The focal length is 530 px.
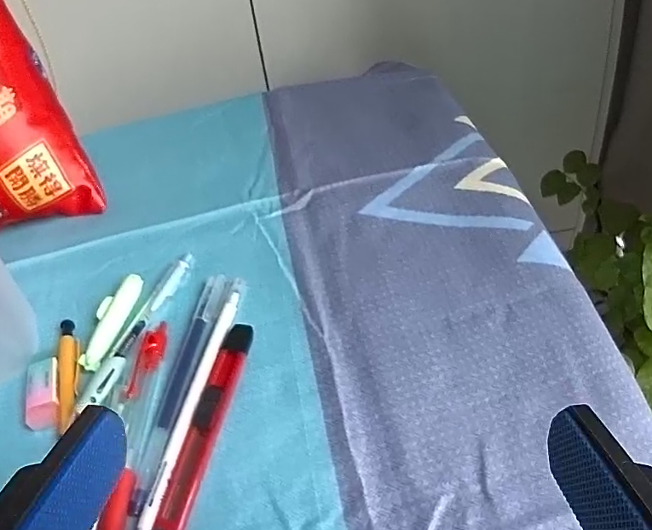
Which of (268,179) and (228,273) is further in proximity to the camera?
(268,179)

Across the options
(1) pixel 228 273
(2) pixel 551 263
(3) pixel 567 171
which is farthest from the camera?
(3) pixel 567 171

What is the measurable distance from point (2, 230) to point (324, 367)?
0.304 metres

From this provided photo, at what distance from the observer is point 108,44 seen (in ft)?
1.983

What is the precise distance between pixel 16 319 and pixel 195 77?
0.483 metres

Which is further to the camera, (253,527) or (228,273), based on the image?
(228,273)

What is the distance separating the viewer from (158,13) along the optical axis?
58.7 cm

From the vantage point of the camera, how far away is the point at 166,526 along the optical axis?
200 mm

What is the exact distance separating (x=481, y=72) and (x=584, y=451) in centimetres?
70.5

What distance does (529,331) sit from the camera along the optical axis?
0.828 ft

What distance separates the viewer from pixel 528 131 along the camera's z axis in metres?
0.777

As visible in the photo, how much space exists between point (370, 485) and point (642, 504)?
15.3cm

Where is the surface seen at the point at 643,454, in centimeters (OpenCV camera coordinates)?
(14.1, 8.6, 19.4)

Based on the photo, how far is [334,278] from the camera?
0.973ft

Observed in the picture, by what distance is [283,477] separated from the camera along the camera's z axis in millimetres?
216

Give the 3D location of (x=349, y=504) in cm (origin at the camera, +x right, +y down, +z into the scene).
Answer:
(0.9, 10.0, 20.3)

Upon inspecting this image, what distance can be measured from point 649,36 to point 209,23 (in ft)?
2.137

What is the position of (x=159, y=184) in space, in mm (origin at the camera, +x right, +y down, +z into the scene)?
(-128, -61, 386)

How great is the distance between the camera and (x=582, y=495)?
0.292 feet

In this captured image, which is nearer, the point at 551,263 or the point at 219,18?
the point at 551,263

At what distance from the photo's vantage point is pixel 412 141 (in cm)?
38.1

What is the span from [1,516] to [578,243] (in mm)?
604

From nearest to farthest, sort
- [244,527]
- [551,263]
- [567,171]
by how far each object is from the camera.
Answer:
[244,527], [551,263], [567,171]
